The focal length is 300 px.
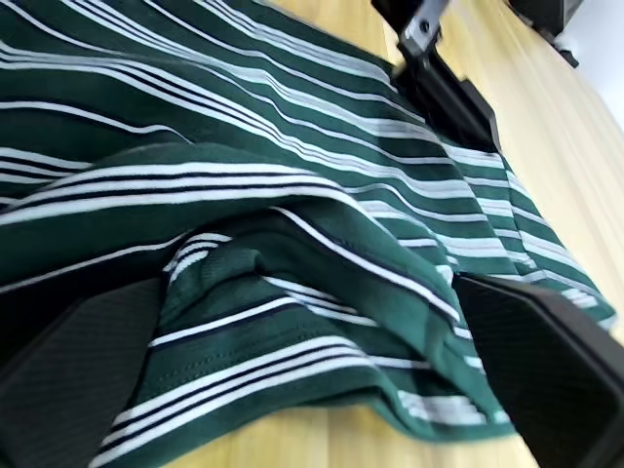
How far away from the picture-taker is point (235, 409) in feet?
0.29

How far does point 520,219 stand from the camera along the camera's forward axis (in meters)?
0.21

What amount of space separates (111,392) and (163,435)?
0.02m

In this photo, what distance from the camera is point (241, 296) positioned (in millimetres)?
90

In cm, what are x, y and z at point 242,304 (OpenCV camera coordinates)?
(-2.1, 1.6, 8.9)

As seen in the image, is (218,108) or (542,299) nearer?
(542,299)

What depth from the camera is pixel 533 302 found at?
0.06m

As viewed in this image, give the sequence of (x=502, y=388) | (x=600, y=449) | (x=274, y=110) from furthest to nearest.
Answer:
1. (x=274, y=110)
2. (x=502, y=388)
3. (x=600, y=449)

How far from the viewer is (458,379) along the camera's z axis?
0.12m

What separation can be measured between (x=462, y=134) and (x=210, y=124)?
0.18 m

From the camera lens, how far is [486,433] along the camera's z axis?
4.65 inches

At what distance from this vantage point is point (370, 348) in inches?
4.49

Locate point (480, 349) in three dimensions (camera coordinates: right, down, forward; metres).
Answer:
(0.047, 0.027, 0.082)

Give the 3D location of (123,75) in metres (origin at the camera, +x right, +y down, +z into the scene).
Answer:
(-0.066, -0.063, 0.104)

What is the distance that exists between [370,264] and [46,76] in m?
0.12

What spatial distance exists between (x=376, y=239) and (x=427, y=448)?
8.1cm

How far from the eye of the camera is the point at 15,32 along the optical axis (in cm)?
10.2

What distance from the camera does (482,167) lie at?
21.8cm

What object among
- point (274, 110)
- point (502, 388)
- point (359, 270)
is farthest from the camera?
point (274, 110)

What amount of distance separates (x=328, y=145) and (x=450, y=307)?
0.11 meters

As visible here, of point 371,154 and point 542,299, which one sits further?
point 371,154

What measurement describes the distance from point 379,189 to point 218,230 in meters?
0.11
